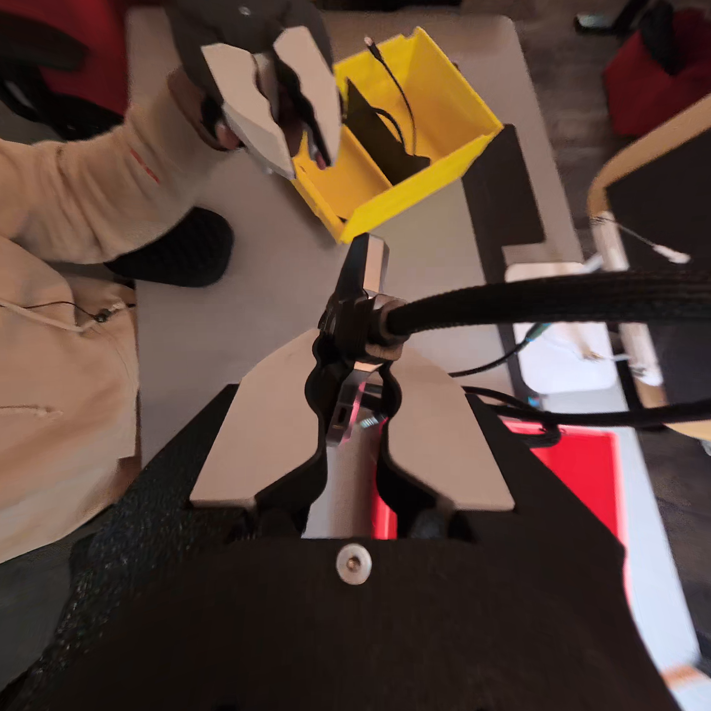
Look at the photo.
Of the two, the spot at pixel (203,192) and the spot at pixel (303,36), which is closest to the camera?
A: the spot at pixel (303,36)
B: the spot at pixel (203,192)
A
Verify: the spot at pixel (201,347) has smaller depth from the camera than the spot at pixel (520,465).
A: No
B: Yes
A
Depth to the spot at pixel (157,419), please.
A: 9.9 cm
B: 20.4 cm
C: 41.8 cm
C
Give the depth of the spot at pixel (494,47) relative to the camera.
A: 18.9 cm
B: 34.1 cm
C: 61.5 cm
C
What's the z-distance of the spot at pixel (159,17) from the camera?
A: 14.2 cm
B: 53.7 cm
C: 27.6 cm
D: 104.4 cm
B
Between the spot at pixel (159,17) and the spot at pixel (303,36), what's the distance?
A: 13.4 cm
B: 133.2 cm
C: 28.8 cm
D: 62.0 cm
D
